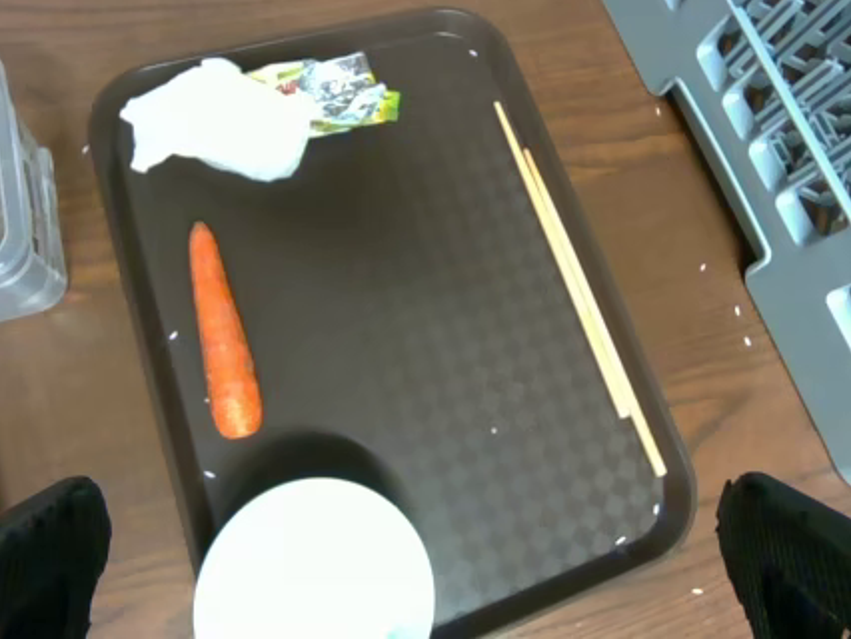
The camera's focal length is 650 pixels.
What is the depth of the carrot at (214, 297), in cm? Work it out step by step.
Physical size ≈ 13.6 cm
Endpoints: (199, 222), (242, 436)
Size in pixels = √((242 − 199)² + (436 − 222)²) = 218 px
Distance = focal length × physical size / size in pixels = 650 × 13.6 / 218 = 40.6 cm
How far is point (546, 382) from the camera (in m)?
0.424
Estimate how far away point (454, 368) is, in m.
0.418
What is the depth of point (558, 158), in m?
0.468
